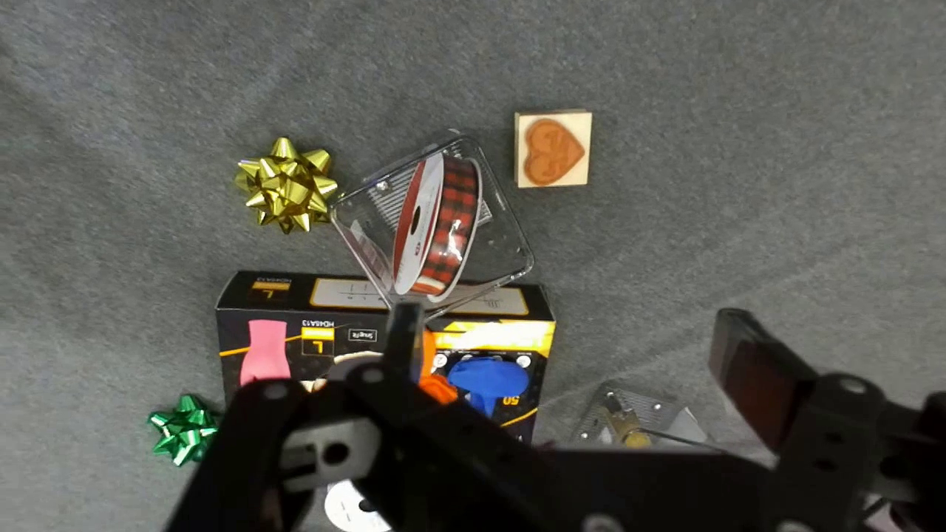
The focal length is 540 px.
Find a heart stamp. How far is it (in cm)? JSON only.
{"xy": [556, 150], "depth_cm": 37.6}
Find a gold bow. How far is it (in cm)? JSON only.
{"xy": [284, 179], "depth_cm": 36.6}
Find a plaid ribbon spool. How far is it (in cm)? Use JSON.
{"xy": [441, 202], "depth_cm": 30.7}
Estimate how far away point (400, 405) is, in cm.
10.4
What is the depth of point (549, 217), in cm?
42.5
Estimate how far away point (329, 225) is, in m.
0.409
